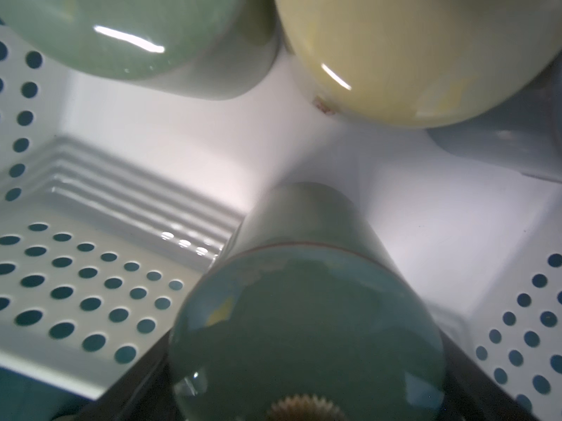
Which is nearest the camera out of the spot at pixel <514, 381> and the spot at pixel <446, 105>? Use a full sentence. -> Checking the spot at pixel <514, 381> against the spot at pixel <446, 105>, the one with less depth is the spot at pixel <446, 105>.
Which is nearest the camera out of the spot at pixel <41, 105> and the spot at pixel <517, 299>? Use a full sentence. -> Checking the spot at pixel <41, 105> against the spot at pixel <517, 299>, the one with less depth is the spot at pixel <41, 105>.
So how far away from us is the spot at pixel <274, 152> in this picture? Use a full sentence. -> The distance from the camera to the spot at pixel <274, 152> is 0.150 metres.
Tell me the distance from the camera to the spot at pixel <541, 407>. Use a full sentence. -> The z-distance from the camera to the spot at pixel <541, 407> is 0.129 metres.
